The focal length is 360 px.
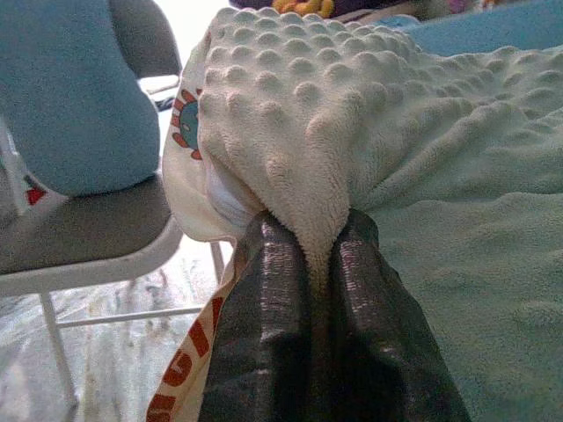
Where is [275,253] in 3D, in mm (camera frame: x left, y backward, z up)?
(2, -69, -8)

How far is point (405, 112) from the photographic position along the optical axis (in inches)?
4.75

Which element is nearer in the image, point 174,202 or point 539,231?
point 539,231

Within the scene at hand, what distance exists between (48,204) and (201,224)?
75.1 cm

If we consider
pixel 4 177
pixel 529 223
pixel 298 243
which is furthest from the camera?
pixel 4 177

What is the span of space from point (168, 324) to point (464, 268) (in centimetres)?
95.3

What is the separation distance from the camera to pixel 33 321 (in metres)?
1.055

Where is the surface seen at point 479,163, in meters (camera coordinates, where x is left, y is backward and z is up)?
(-0.062, -0.114, 0.016)

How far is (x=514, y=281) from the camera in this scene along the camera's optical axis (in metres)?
0.085

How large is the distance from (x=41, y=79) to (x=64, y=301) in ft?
2.402

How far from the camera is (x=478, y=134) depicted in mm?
120

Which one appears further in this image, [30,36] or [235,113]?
[30,36]

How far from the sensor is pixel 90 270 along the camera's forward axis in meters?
0.537

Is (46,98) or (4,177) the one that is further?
(4,177)

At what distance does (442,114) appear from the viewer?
12.3cm

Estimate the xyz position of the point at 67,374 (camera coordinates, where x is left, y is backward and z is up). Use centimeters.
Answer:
(49.1, -80.6, -36.8)

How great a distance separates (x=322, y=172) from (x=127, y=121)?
0.657m

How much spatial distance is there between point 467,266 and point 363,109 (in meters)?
0.052

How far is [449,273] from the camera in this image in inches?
3.59

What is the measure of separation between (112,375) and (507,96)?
969 mm

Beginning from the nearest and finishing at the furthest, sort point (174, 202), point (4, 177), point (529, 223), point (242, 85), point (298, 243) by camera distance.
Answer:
1. point (298, 243)
2. point (529, 223)
3. point (242, 85)
4. point (174, 202)
5. point (4, 177)

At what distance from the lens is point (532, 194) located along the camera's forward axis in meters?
0.103

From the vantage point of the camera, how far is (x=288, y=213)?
79 millimetres
